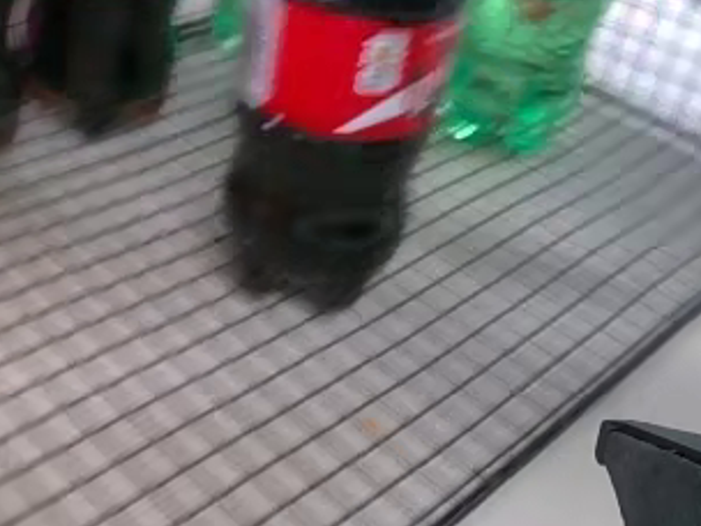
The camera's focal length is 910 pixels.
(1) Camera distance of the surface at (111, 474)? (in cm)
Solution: ~23.1 cm.
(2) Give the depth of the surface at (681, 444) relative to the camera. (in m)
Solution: ~0.095 m.
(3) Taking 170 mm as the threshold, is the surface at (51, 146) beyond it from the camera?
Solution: Yep.
